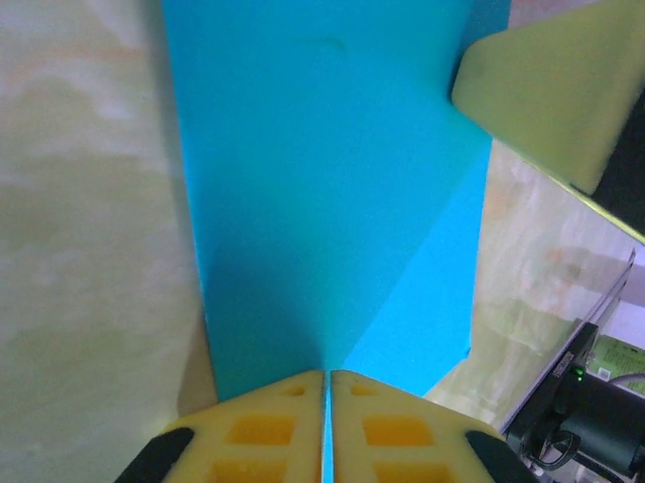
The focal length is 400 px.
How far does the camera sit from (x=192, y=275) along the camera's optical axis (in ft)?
0.201

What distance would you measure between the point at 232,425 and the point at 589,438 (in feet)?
1.142

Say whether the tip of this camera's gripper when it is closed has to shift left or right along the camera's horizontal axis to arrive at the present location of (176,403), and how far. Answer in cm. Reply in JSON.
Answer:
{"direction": "left", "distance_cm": 2.6}

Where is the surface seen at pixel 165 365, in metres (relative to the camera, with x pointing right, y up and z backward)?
(-0.025, -0.020, -0.063)

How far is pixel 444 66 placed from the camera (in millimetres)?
90

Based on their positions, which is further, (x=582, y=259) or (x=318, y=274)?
(x=582, y=259)

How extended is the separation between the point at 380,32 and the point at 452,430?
7.1cm

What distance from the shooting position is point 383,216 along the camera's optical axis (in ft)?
0.297

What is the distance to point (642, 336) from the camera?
0.570 m

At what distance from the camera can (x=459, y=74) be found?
0.305 ft

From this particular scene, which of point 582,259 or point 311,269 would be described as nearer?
point 311,269

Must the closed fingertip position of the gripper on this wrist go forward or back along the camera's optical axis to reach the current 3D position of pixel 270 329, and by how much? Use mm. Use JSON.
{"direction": "back", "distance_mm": 18}

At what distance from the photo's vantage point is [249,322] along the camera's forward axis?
0.238 feet

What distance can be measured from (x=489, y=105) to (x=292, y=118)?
1.89 inches

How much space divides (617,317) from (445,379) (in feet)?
1.922

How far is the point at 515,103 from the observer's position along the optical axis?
82 mm

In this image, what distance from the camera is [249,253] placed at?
6.8 centimetres

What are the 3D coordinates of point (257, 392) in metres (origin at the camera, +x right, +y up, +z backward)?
(-0.013, -0.030, -0.077)

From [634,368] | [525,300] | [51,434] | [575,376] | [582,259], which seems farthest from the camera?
[634,368]

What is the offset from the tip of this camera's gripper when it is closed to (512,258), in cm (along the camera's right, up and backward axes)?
(8.0, 2.3, -7.4)

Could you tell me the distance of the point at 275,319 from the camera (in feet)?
0.252

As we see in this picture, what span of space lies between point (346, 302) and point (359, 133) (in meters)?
0.037

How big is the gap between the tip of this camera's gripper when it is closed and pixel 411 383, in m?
0.046

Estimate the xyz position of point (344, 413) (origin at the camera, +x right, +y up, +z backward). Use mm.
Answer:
(4, -30, -70)

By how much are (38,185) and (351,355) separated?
7.5cm

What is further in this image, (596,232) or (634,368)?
(634,368)

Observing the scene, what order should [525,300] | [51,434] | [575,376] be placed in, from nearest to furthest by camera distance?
[51,434], [525,300], [575,376]
